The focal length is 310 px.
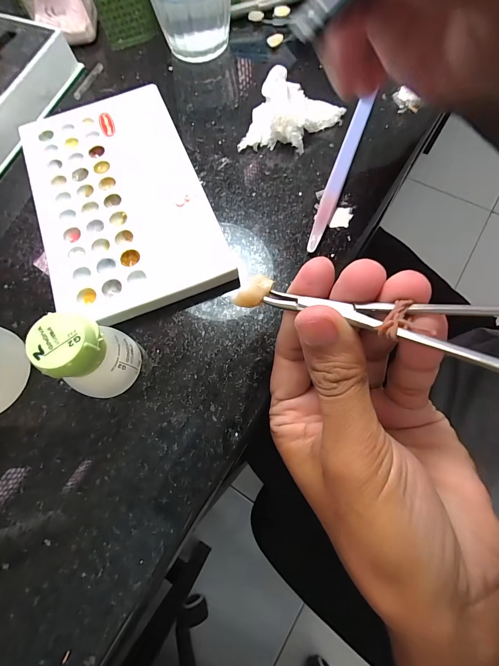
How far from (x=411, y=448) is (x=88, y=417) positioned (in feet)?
0.482

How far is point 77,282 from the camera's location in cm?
16.0

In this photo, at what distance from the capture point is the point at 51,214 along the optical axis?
17.6cm

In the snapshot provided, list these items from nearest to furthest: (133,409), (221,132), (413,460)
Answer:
(413,460)
(133,409)
(221,132)

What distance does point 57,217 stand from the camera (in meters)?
0.176

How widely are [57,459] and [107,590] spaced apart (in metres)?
0.058

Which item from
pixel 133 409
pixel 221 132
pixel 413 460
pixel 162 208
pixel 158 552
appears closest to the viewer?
pixel 413 460

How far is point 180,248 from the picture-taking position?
0.539 feet

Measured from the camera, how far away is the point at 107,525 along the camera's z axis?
0.132 meters

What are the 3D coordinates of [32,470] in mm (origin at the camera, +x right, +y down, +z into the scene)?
(-99, 63, 140)

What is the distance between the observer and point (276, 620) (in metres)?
0.768

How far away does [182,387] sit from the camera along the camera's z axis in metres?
0.150

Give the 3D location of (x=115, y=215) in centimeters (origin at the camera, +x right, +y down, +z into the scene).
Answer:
(-7.6, -6.6, 17.3)

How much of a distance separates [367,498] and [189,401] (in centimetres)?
8.6

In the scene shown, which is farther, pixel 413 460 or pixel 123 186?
pixel 123 186

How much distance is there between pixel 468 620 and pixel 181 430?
4.82 inches

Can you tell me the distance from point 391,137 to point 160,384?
0.212 metres

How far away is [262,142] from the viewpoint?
19.3 cm

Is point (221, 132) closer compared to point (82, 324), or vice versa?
point (82, 324)

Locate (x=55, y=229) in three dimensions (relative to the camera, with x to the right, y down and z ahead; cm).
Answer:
(-10.9, -5.8, 17.2)

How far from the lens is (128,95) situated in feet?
0.665

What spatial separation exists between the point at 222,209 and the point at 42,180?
11.1 centimetres

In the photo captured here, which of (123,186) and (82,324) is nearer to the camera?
(82,324)
